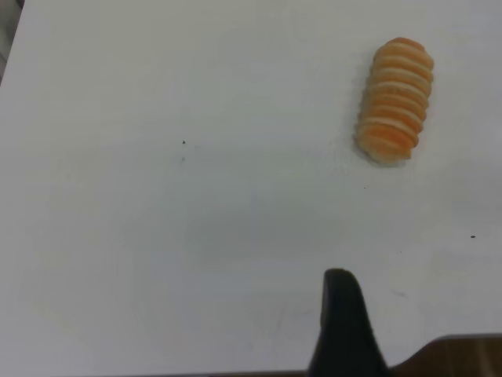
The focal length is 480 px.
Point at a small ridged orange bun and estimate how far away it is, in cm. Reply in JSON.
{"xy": [398, 90], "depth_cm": 47.2}
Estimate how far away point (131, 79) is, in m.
0.54
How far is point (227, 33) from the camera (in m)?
0.57
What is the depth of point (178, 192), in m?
0.48
